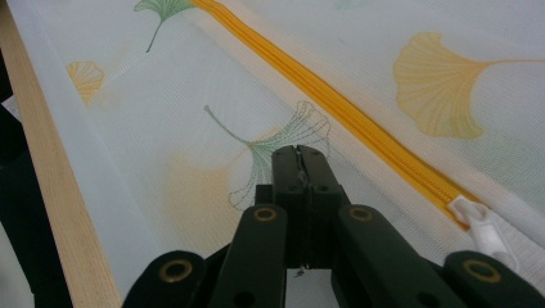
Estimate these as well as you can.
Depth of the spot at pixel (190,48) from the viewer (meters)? about 0.161m
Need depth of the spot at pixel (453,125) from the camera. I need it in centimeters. about 10.7cm
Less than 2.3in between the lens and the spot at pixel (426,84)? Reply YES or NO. NO
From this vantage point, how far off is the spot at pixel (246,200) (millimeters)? about 115mm
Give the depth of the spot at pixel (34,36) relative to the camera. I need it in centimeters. about 20.2cm
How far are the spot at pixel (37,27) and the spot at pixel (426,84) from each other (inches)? about 10.4in
